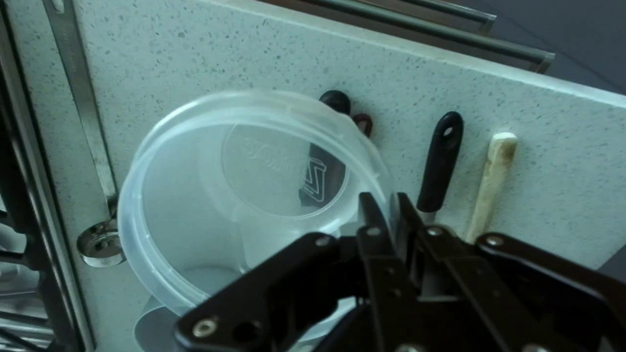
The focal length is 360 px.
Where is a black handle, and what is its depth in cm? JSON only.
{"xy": [442, 159], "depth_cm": 32.9}
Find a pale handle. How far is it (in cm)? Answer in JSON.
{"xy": [493, 181], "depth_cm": 35.4}
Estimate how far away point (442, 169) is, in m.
0.34
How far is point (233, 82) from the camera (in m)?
0.31
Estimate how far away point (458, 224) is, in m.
0.41
